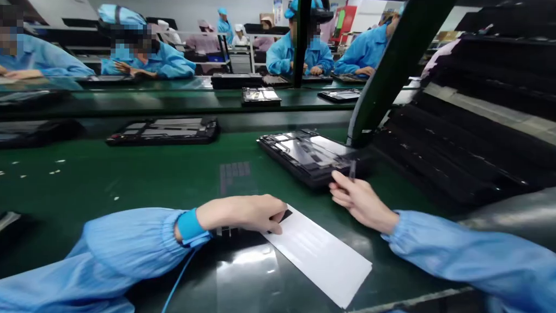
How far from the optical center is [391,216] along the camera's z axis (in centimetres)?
21.6

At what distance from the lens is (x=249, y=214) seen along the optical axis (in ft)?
0.591

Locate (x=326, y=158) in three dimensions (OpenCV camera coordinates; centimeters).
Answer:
(9.4, 0.5, 32.4)

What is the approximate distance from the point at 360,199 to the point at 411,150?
189 mm

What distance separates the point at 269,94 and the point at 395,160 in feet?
2.068

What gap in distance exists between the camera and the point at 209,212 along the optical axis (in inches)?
6.87

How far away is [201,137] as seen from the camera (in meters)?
0.460

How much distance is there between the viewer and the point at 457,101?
250mm

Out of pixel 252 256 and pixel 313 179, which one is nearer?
pixel 252 256

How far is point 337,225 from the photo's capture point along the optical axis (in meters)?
0.272

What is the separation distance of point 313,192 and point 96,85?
1.400 meters

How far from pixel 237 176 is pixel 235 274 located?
0.691 feet

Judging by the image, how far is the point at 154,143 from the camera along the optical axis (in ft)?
1.411

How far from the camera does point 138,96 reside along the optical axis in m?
1.182

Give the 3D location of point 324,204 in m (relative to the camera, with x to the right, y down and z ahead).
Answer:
(0.086, 0.117, 0.299)

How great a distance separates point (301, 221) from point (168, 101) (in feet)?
4.618

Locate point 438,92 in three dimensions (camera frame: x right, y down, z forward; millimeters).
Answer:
(262, -138, 276)

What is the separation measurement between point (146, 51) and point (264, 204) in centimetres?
139.6

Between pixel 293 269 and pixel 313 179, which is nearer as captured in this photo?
pixel 293 269

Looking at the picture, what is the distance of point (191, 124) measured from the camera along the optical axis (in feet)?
1.717
